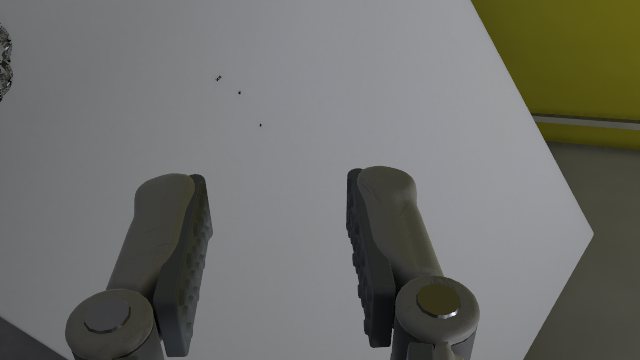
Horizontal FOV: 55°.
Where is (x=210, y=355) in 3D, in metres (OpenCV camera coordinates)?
(-0.092, 0.148, 0.515)

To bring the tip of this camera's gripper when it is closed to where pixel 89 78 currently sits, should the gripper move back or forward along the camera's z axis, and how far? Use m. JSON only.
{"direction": "forward", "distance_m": 0.307}

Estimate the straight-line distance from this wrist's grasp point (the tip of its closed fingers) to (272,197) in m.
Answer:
0.413

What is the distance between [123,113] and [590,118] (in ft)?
4.678

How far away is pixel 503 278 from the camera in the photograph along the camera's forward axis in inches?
29.58

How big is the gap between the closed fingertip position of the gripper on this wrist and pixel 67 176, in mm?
350

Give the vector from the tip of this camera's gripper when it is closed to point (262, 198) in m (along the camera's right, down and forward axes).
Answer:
(-0.041, 0.005, 0.406)

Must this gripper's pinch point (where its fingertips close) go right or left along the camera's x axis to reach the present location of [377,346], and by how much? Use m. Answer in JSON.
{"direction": "right", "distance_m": 0.018}

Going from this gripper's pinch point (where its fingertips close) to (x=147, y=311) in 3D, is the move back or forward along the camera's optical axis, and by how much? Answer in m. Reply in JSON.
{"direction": "back", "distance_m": 0.026}

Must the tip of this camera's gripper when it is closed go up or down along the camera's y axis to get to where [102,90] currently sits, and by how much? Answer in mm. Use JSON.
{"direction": "up", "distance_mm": 74}

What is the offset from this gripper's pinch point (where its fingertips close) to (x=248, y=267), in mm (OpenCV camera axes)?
(-53, 65, 407)

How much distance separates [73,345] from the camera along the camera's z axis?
88mm

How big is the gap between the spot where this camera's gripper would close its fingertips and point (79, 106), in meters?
0.350

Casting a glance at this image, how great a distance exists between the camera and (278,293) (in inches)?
21.61

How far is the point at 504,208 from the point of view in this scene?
73.3cm

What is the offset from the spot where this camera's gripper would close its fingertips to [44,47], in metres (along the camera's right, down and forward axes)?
(-0.175, -0.099, 0.287)

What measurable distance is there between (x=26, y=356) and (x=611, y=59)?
140.4cm

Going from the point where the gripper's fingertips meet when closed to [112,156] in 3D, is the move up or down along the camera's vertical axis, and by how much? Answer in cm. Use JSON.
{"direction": "up", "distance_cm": 2.8}

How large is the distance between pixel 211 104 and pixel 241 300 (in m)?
0.170

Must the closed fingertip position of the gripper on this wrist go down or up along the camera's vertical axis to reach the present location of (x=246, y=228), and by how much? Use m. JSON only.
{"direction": "down", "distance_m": 0.031}
